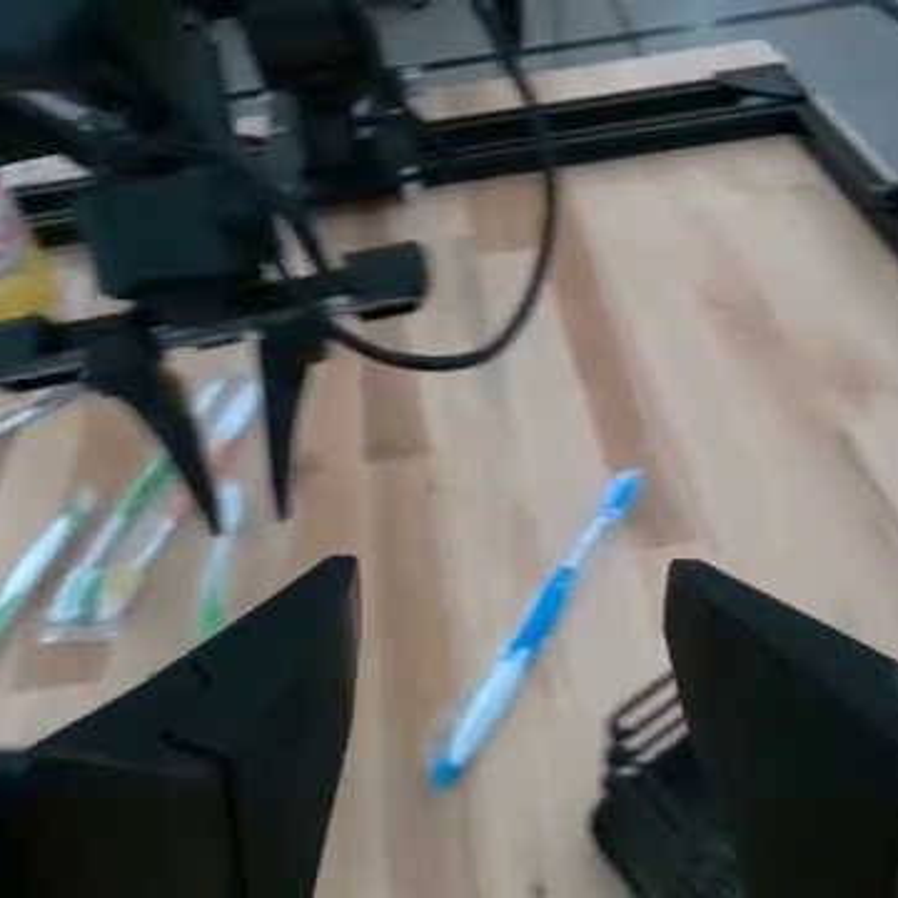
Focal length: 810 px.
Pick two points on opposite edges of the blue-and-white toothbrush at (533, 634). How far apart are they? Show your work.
Physical span ≈ 18.1 cm
Opposite edges: (435, 787), (638, 472)
Span in pixels = √((638 − 435)² + (787 − 472)²) = 375 px
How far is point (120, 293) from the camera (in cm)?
28.5
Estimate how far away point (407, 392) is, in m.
0.495
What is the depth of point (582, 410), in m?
0.468
